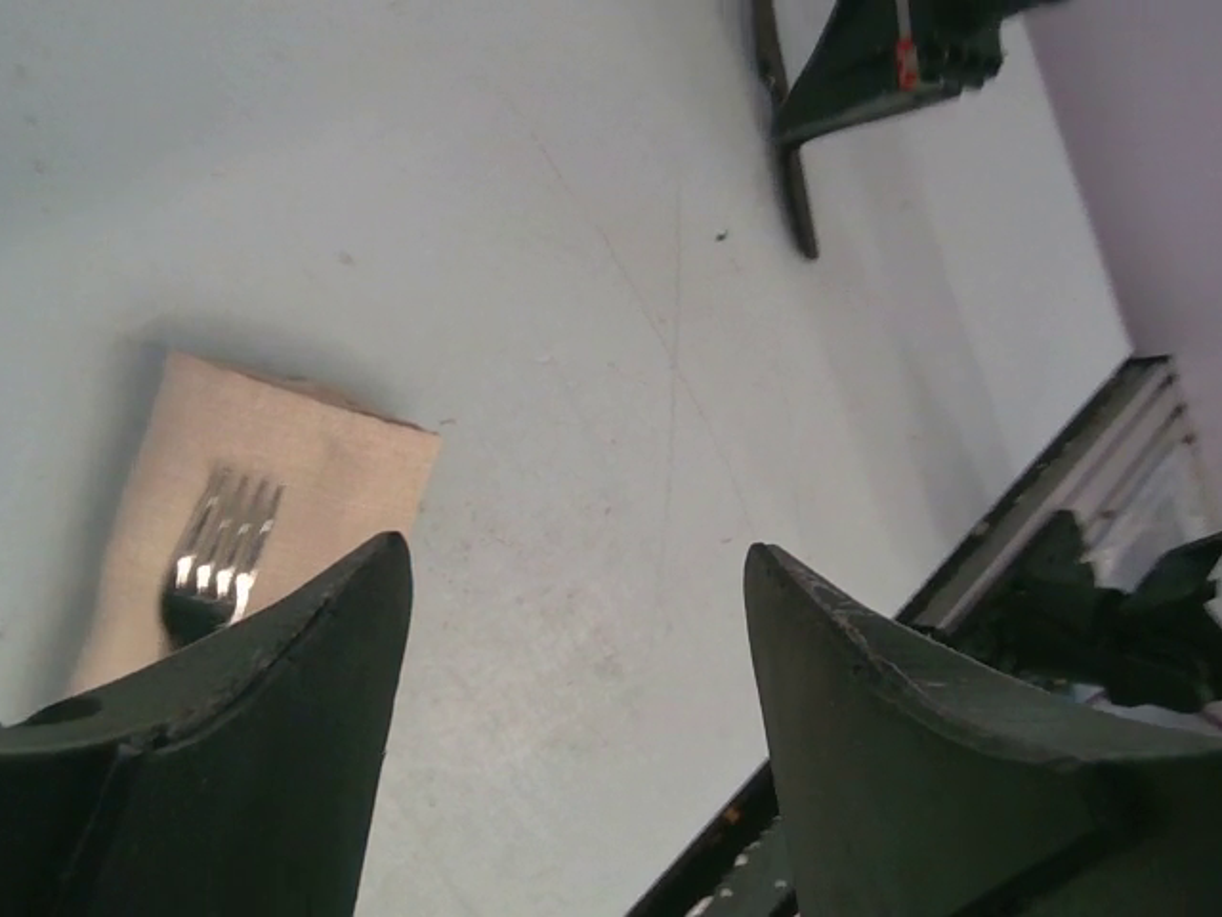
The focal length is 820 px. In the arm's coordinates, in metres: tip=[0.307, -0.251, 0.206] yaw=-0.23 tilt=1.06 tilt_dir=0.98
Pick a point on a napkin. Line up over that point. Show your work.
Napkin: at (258, 425)
Spot straight below the gripper: (303, 543)
Gap right in the picture ≈ -0.024 m
Gap up in the picture ≈ 0.041 m
Picture right, in the arm's axes = (cos(yaw), sin(yaw)) = (cos(-0.23), sin(-0.23)) = (0.974, -0.228)
Picture up, in the arm's axes = (-sin(yaw), cos(yaw)) = (0.228, 0.974)
Move = gap right * picture right + gap up * picture up = -0.024 * (0.974, -0.228) + 0.041 * (0.228, 0.974) = (-0.014, 0.045) m
Target = tip + move = (0.307, -0.251) + (-0.014, 0.045) = (0.293, -0.206) m
Distance to move = sqrt((-0.014)^2 + 0.045^2) = 0.047 m
Lined up to begin with (within 0.02 m)? 0.047 >= 0.02, so no
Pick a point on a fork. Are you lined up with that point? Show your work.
Fork: at (203, 593)
Spot straight below the gripper: (303, 543)
Gap right in the picture ≈ -0.038 m
Gap up in the picture ≈ -0.016 m
Picture right, in the arm's axes = (cos(yaw), sin(yaw)) = (cos(-0.23), sin(-0.23)) = (0.974, -0.228)
Picture up, in the arm's axes = (-sin(yaw), cos(yaw)) = (0.228, 0.974)
Move = gap right * picture right + gap up * picture up = -0.038 * (0.974, -0.228) + (-0.016) * (0.228, 0.974) = (-0.041, -0.007) m
Target = tip + move = (0.307, -0.251) + (-0.041, -0.007) = (0.266, -0.258) m
Distance to move = sqrt((-0.041)^2 + (-0.007)^2) = 0.042 m
Lined up (within 0.02 m)? 0.042 >= 0.02, so no
